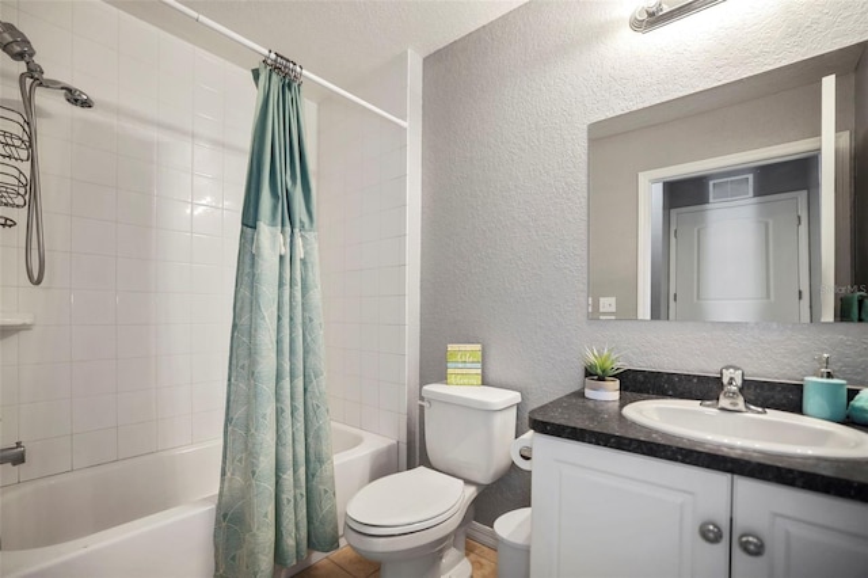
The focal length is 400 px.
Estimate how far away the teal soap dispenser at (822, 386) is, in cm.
106.0
